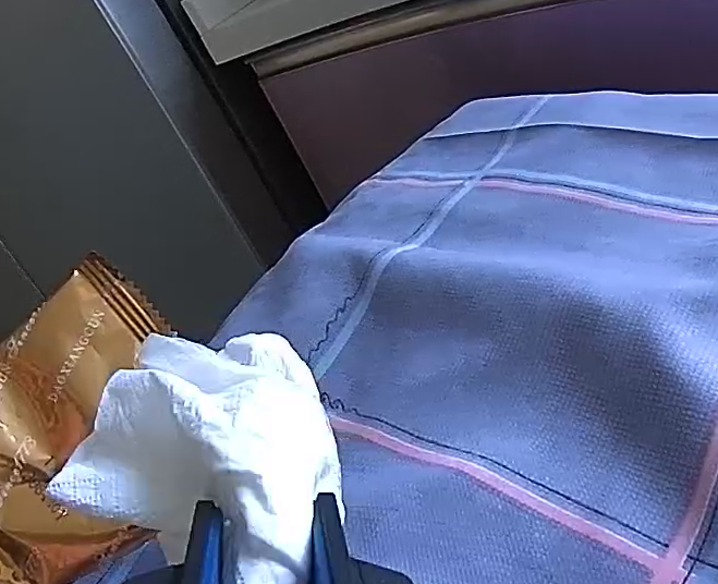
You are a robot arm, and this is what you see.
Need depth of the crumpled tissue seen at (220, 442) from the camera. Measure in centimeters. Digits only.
11.5
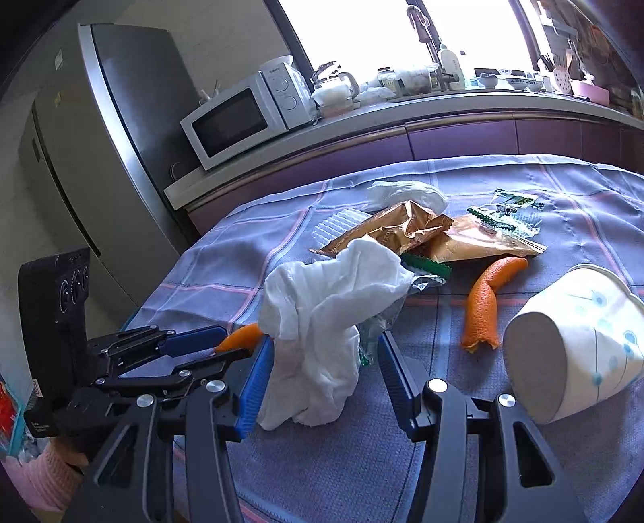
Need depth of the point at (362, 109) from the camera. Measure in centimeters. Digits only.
62.2
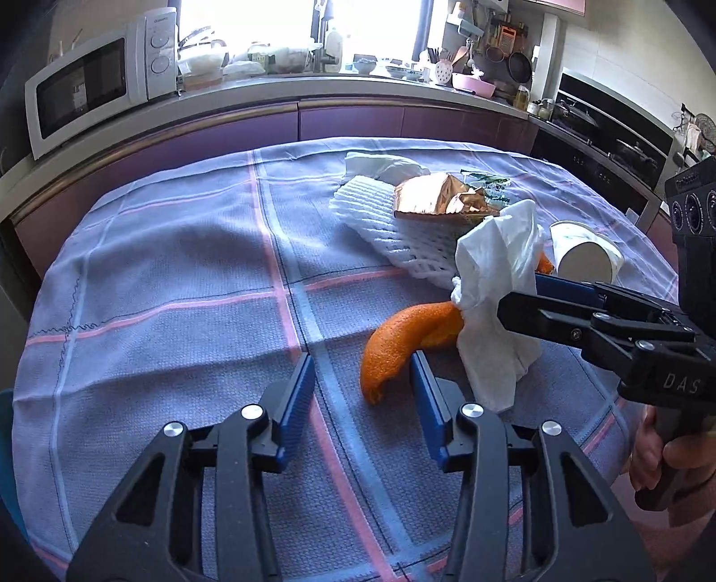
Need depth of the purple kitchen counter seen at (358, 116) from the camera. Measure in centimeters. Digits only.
58.3
